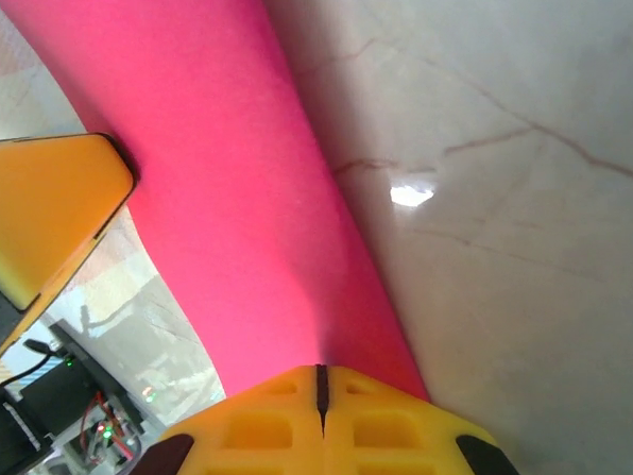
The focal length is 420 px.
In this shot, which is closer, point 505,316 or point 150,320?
point 505,316

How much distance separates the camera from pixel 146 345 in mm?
217

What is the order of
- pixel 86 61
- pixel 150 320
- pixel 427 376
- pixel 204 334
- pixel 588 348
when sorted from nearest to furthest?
1. pixel 588 348
2. pixel 427 376
3. pixel 86 61
4. pixel 204 334
5. pixel 150 320

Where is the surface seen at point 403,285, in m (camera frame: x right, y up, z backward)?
(0.013, -0.007, -0.064)

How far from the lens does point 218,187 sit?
82 millimetres

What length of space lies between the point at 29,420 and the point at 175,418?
0.237 metres

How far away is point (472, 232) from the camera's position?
50 millimetres

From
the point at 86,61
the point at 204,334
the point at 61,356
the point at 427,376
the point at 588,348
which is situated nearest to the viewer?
the point at 588,348

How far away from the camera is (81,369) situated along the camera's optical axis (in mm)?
448

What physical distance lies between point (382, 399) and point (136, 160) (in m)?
0.079

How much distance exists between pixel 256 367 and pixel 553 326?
0.088m

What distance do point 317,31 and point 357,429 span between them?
0.198 ft

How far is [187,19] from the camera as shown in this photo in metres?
0.062

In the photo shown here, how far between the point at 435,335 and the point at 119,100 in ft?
0.266

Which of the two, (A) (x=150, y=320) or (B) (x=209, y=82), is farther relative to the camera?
(A) (x=150, y=320)

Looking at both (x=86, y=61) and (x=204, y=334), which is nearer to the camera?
(x=86, y=61)

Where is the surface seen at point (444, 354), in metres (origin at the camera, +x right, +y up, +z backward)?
(0.020, -0.018, -0.065)

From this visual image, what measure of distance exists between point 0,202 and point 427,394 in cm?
9.0

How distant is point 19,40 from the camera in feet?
0.374

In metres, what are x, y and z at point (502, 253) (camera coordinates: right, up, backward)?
(0.022, -0.002, -0.049)

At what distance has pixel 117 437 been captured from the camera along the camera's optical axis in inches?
17.37

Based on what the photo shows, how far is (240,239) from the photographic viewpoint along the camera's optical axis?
0.087m

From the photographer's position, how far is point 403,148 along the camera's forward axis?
5.1cm
